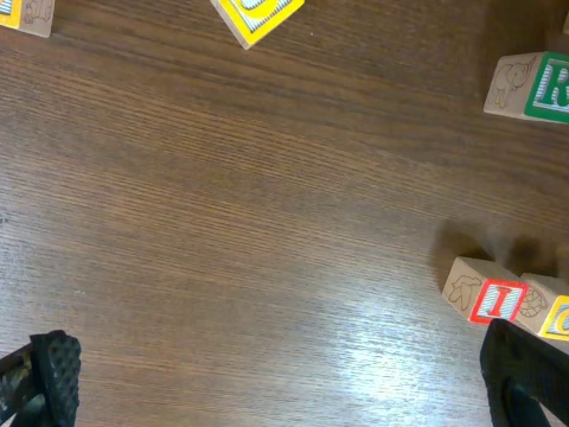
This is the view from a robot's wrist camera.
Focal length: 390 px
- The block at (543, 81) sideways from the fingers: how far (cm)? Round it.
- 13 cm to the right.
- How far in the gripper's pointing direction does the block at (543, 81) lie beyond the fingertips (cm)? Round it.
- 12 cm.
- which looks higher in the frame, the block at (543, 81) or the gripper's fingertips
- The block at (543, 81).
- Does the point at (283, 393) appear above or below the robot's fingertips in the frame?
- Below.
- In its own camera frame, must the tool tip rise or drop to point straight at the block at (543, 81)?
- Up.
